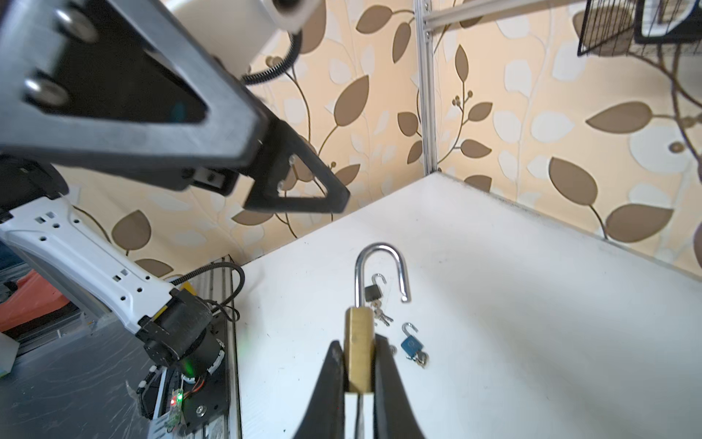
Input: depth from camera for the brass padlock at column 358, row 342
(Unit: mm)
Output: Roughly 82 mm from the viewpoint.
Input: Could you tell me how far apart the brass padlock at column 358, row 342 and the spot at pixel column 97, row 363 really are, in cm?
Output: Close to 71.1 cm.
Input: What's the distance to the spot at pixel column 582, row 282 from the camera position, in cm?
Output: Its depth is about 42.9 cm.
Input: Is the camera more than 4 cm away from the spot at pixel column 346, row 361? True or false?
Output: True.
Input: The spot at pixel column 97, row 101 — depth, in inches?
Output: 3.2 in, roughly.
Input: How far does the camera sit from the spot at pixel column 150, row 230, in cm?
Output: It's 60.0 cm away.
